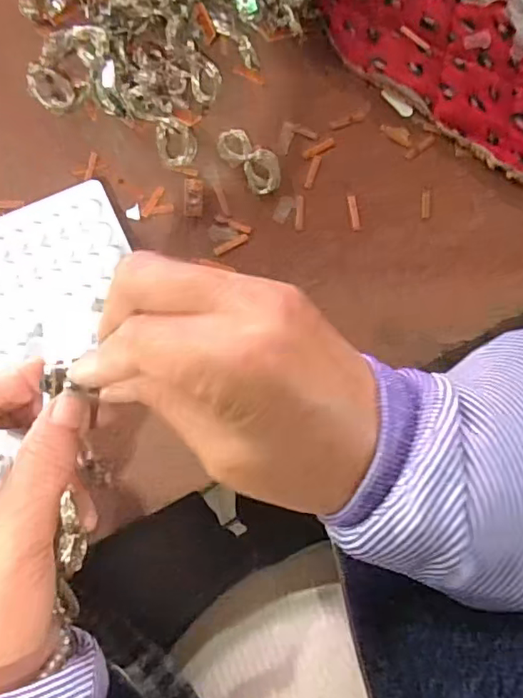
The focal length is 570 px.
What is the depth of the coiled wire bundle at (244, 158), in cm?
34.5
